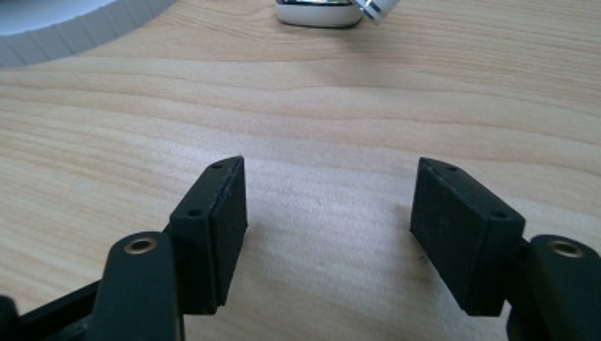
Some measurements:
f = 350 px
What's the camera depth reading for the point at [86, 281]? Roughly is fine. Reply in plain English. It's about 0.10m away.
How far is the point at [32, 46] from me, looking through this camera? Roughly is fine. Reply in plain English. 0.15m or so.
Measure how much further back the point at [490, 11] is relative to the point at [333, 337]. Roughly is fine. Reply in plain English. 0.07m.
